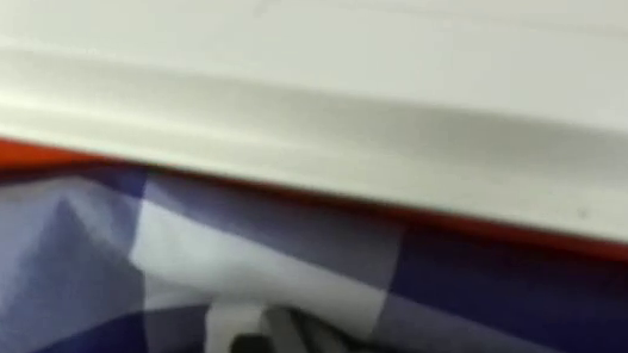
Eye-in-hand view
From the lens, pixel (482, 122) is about 4.5 in away.
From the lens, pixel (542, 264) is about 6.0 in away.
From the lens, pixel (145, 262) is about 6.1 in away.
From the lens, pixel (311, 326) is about 6.3 in away.
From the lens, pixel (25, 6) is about 4.9 in away.
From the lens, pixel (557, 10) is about 4.9 in away.
